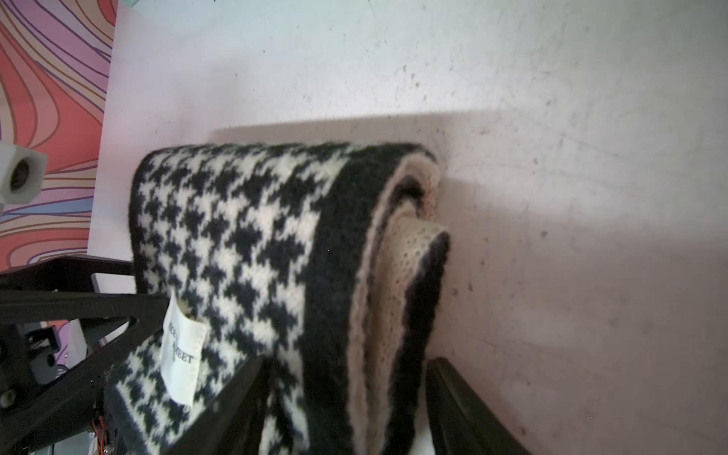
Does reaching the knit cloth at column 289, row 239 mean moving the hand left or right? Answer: Left
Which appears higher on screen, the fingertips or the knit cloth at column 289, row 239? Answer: The knit cloth at column 289, row 239
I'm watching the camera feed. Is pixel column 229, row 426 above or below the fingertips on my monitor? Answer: Below
